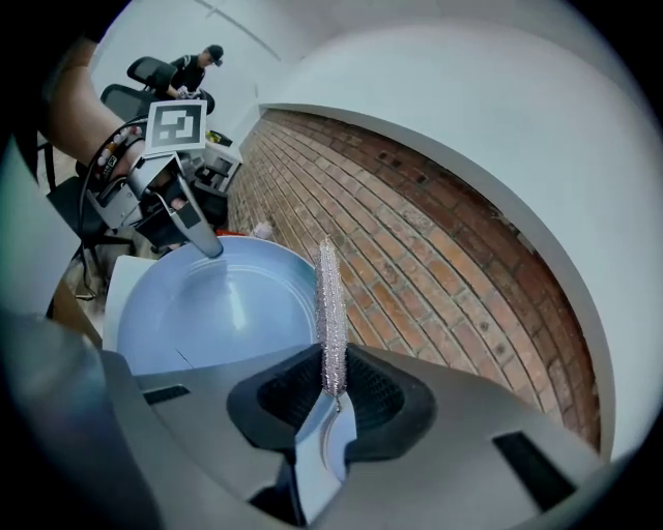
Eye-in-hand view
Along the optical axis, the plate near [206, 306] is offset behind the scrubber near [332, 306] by 64 mm.
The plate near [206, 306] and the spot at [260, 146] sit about 1710 mm from each other.
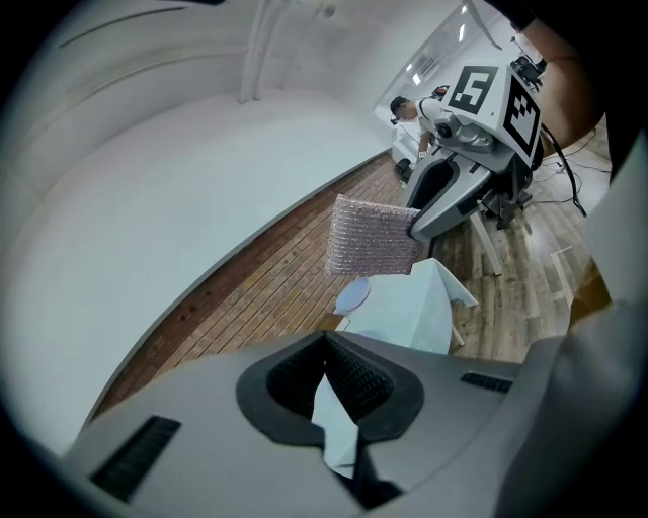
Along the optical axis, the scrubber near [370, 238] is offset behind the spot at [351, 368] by 72 mm.
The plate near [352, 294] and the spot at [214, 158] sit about 1216 mm from each other.
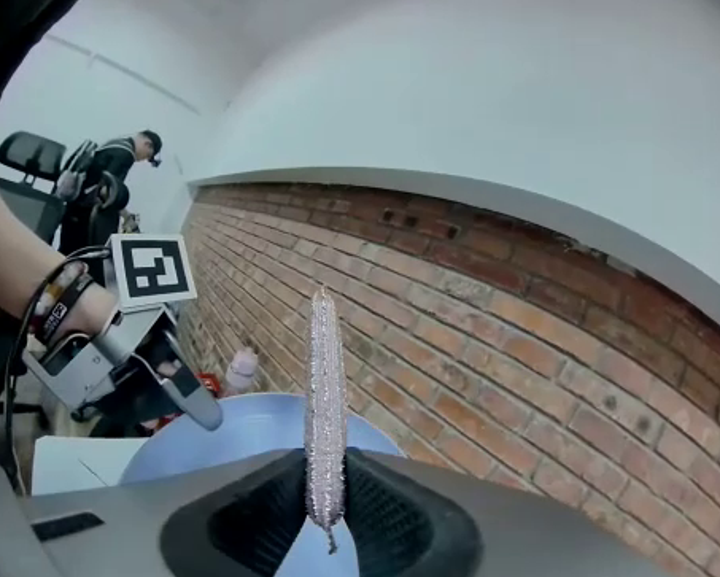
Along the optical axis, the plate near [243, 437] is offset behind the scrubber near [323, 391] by 91 mm.
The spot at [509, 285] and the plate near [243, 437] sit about 528 mm from each other.
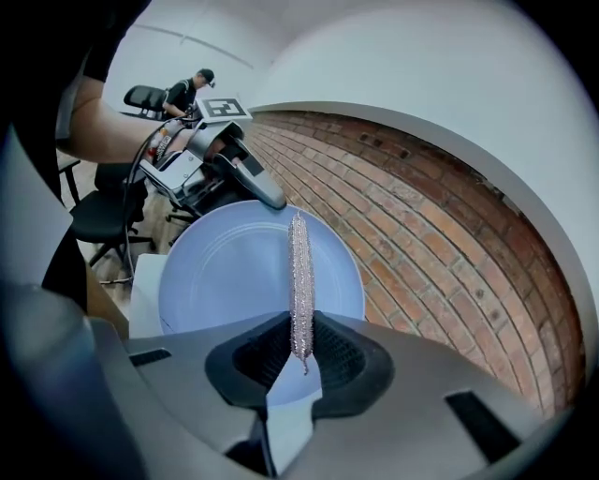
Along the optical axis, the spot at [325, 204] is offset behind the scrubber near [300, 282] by 481 mm.
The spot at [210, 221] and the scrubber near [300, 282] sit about 118 mm from each other.
